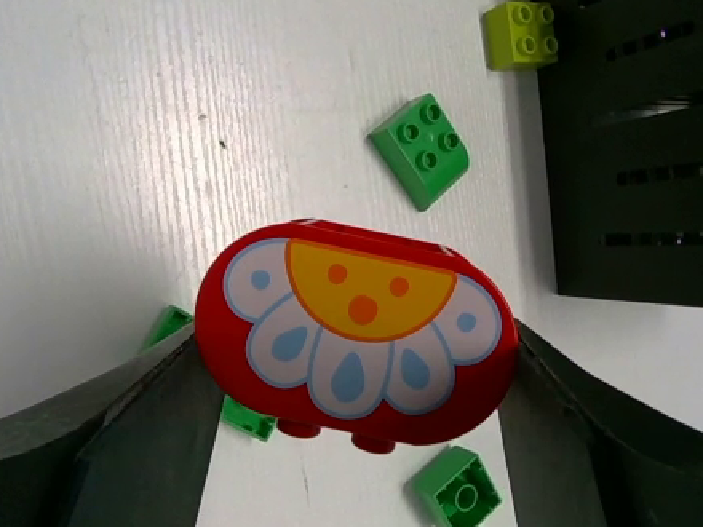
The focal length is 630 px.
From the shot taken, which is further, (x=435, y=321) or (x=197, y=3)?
(x=197, y=3)

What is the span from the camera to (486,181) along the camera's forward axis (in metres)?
0.34

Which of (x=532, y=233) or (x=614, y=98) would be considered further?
(x=532, y=233)

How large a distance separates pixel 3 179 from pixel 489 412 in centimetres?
20.3

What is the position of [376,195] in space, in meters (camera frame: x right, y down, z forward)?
(0.012, -0.033, 0.306)

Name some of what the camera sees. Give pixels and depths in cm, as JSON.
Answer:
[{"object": "flower brick", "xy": [357, 331], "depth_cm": 12.1}]

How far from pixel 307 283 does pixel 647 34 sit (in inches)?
9.63

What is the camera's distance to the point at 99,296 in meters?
0.25

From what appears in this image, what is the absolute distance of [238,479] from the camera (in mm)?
277

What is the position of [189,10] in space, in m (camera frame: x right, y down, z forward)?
(-0.068, -0.107, 0.266)

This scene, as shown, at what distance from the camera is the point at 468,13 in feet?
1.08

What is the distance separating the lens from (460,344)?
12.0cm

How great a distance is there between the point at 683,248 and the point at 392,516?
0.19 metres

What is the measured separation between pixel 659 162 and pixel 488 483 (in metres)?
0.18

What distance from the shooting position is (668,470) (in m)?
0.06

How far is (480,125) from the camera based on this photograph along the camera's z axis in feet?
1.09

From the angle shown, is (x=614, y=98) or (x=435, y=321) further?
(x=614, y=98)

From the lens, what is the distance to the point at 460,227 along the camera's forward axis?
0.33m
